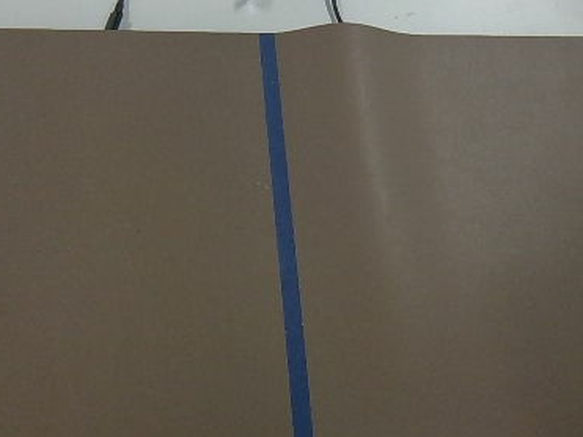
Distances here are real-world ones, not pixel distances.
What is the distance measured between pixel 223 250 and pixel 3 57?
7.03 inches

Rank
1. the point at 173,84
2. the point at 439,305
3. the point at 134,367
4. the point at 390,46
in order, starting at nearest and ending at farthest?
the point at 134,367, the point at 439,305, the point at 173,84, the point at 390,46

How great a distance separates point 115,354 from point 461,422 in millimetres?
187

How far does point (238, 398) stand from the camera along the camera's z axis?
0.381 meters

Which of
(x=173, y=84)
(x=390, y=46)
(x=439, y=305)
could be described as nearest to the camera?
(x=439, y=305)

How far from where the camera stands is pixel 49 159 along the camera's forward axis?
1.372 feet

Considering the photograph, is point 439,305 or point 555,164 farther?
point 555,164

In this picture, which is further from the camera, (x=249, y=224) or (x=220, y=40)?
(x=220, y=40)

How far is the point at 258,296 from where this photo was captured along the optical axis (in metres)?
0.404

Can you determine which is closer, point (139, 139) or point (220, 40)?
point (139, 139)

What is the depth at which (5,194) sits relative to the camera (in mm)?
407

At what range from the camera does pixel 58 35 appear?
45.0cm

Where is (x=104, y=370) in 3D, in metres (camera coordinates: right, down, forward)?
(-0.096, 0.078, 0.378)

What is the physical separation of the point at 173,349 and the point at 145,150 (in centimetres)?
11.9

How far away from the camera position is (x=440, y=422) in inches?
15.38

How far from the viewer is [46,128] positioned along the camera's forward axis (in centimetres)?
42.5

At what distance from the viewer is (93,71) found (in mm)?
444

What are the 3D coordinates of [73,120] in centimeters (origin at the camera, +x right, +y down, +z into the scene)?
(-12.8, -5.8, 42.9)

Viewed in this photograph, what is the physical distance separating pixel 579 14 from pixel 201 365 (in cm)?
49.0

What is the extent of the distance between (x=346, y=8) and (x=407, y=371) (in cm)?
34.7

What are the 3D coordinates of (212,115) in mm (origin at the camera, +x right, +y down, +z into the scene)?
(-48, -63, 443)

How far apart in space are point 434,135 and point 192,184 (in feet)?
0.511

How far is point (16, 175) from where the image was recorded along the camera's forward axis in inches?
16.22
